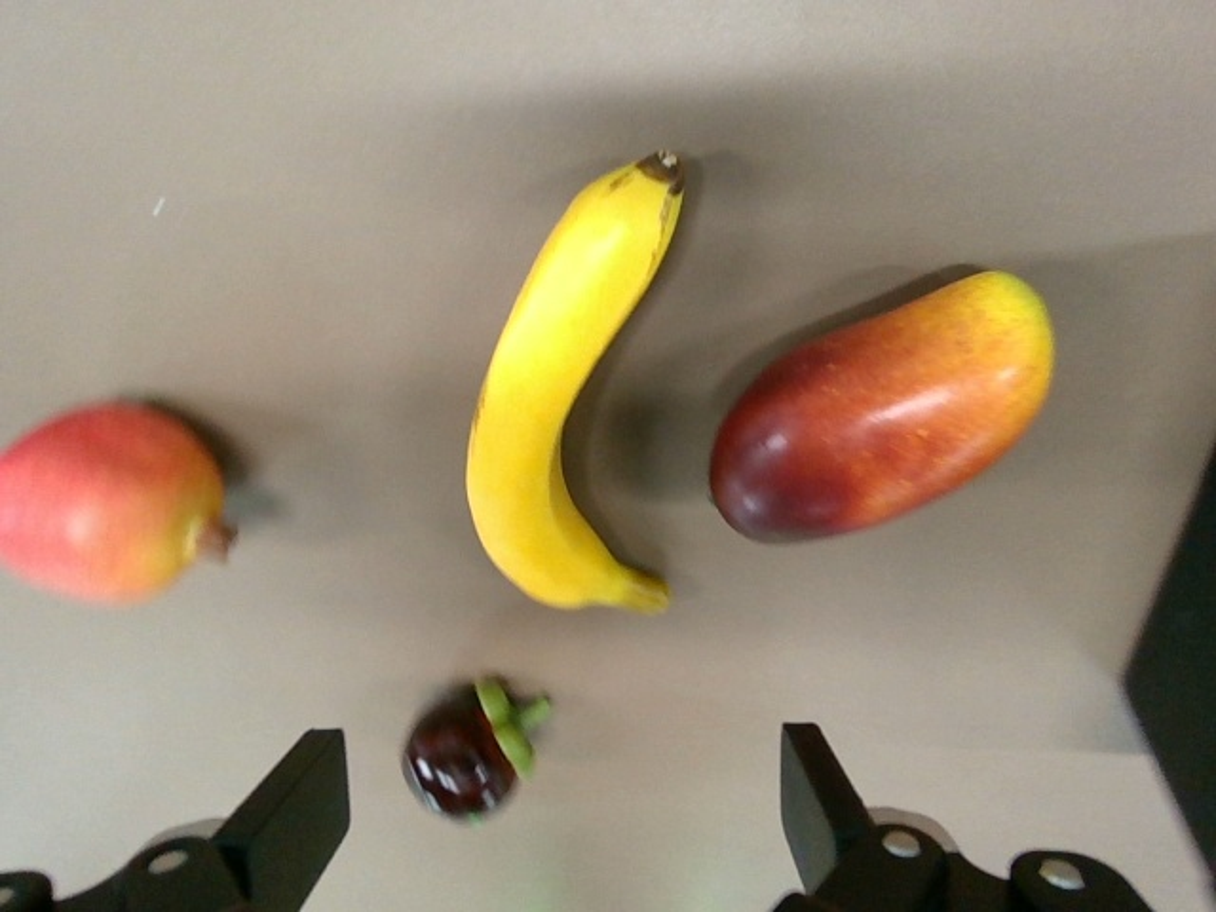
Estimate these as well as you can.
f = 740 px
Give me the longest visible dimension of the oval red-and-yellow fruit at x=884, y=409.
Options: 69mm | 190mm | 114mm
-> 114mm
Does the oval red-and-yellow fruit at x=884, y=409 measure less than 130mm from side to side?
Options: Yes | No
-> Yes
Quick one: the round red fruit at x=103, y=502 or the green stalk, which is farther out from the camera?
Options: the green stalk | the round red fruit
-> the green stalk
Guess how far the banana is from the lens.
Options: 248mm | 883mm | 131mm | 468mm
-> 248mm
